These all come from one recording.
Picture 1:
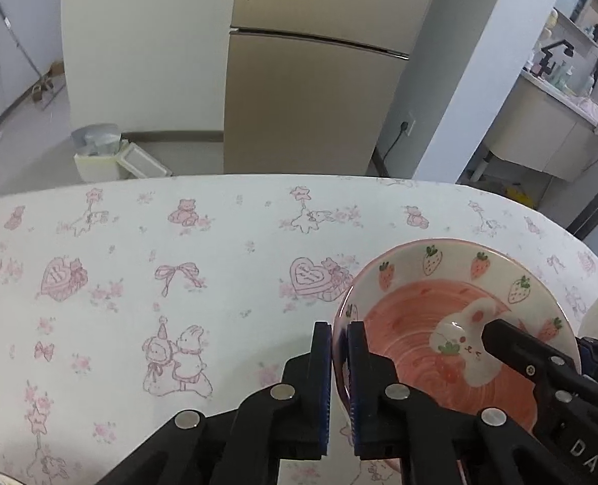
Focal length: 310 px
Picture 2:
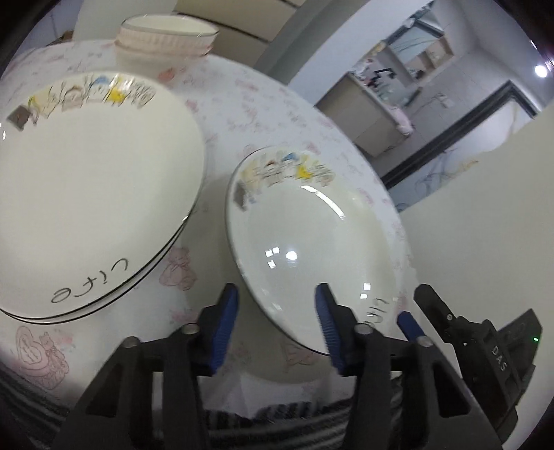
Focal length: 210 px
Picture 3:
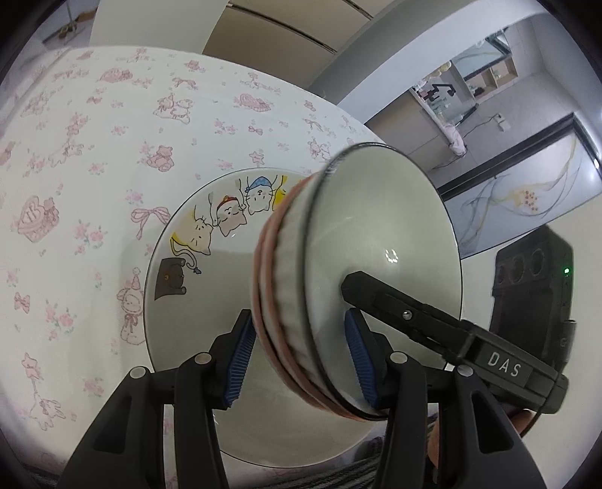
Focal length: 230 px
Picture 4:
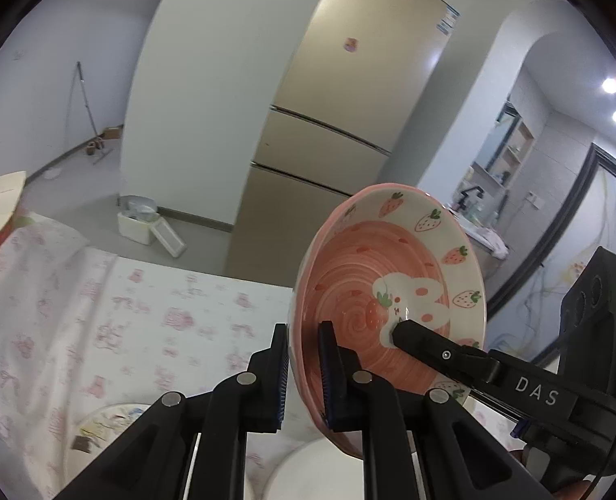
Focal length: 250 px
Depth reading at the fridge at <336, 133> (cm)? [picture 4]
89.7cm.
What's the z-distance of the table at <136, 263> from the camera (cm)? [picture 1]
20.3cm.
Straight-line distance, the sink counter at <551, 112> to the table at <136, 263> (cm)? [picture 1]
149.1cm.
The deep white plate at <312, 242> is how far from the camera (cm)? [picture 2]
21.7cm.
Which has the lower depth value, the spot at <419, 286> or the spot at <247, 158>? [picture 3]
The spot at <419, 286>.
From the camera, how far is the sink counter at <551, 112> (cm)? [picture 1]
91.0cm.
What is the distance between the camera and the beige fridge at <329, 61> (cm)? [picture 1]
76.9cm.
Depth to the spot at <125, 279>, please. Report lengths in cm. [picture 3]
12.6cm.
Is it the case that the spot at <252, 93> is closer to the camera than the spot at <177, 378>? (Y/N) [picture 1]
N.
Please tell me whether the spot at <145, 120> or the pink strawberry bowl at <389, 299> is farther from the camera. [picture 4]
The spot at <145, 120>.
